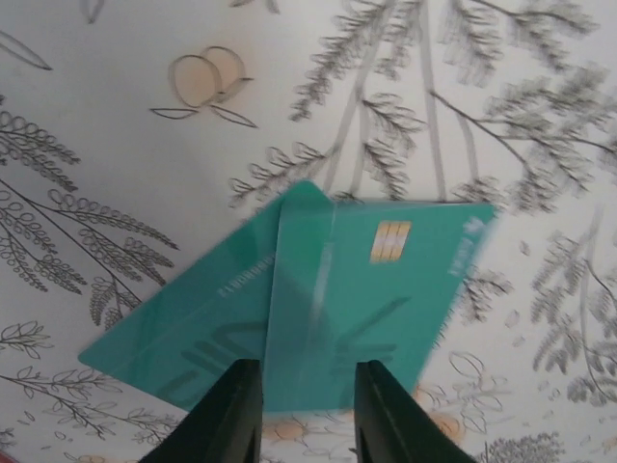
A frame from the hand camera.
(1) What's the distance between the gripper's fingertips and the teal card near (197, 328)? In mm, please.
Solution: 38
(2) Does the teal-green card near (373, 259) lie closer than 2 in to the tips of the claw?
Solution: Yep
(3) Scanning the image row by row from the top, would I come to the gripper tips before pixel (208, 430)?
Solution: Yep
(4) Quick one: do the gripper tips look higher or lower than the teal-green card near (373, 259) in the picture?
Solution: Lower
